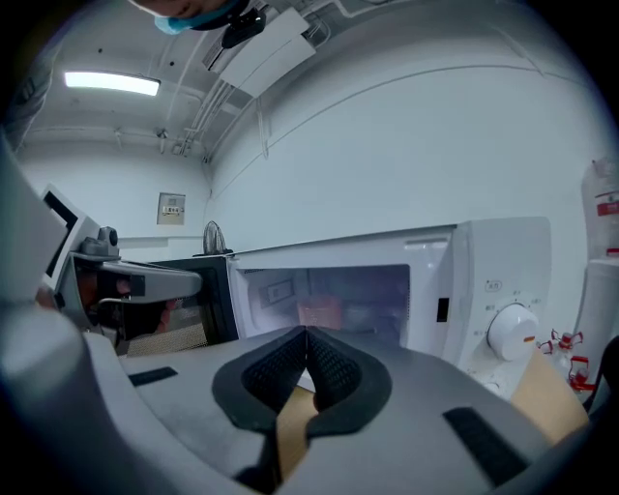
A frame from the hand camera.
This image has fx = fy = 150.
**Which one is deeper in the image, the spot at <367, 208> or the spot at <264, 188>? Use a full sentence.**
From the camera's viewpoint, the farther of the spot at <264, 188> and the spot at <367, 208> is the spot at <264, 188>.

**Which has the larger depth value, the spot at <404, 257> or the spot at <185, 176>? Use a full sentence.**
In this photo, of the spot at <404, 257> and the spot at <185, 176>, the more distant one is the spot at <185, 176>.

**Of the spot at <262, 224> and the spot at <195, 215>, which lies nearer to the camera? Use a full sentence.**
Between the spot at <195, 215> and the spot at <262, 224>, the nearer to the camera turns out to be the spot at <262, 224>.

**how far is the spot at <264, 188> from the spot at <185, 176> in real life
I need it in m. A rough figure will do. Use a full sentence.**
From the spot at <185, 176> to the spot at <264, 188> it is 1.9m.

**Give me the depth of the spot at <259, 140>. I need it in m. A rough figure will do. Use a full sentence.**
Relative to the camera, the spot at <259, 140> sits at a depth of 1.4m.

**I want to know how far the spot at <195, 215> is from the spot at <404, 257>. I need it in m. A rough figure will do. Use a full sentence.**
Going straight from the spot at <195, 215> to the spot at <404, 257> covers 2.9m.

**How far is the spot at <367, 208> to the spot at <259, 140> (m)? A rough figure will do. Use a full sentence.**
Between the spot at <367, 208> and the spot at <259, 140>, the distance is 1.4m.

